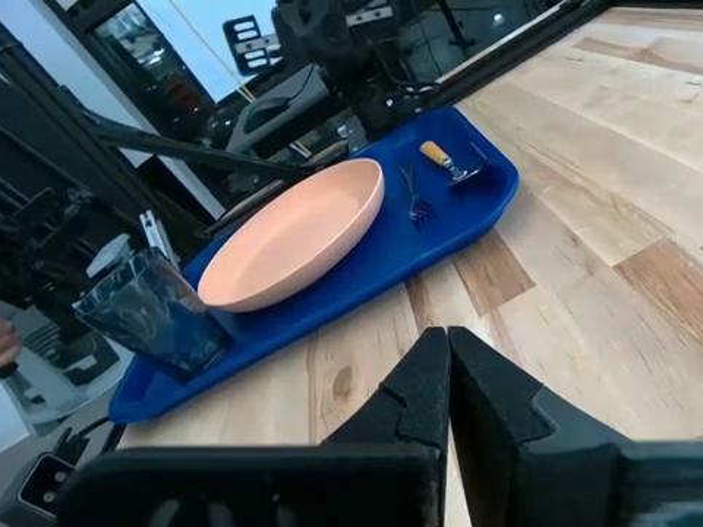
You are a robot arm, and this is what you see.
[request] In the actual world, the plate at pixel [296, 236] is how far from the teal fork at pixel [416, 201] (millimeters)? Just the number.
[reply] 178
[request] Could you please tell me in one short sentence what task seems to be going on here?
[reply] A robot or hand-held gripper seems to be handling tableware at a wooden table.
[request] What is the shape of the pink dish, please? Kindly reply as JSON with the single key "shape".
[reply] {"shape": "oval"}
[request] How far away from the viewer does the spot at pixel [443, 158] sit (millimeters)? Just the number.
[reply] 531
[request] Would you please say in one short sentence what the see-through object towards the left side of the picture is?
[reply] It is a clear, bluish drinking cup.
